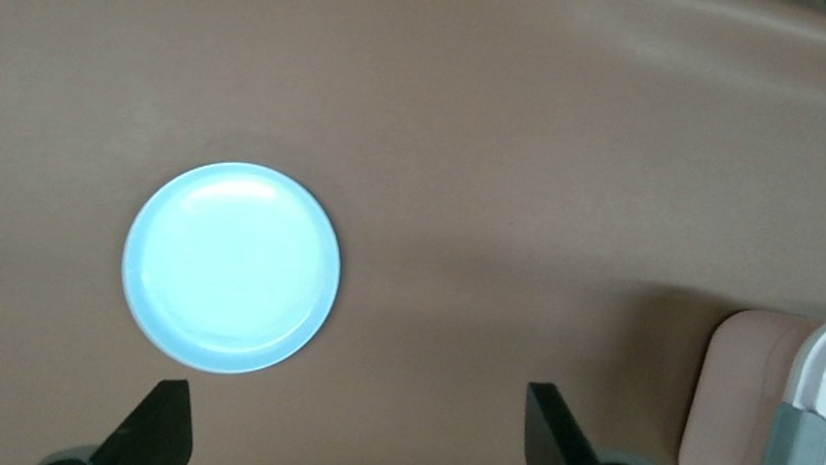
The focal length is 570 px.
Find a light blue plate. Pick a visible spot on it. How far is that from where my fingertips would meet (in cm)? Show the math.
Where the fingertips would meet: at (357, 414), depth ≈ 16.4 cm
Light blue plate: at (231, 263), depth ≈ 51.1 cm
Ahead = object depth - fingertip depth = 51.1 - 16.4 = 34.7 cm
Right of the fingertips ≈ -13.6 cm
Down from the fingertips ≈ -0.5 cm
Straight-line distance = √(ahead² + right² + down²) = √(34.7² + (-13.6)² + (-0.5)²) = 37.3 cm
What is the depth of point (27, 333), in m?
0.50
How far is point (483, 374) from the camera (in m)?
0.54
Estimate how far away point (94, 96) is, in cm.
50.4
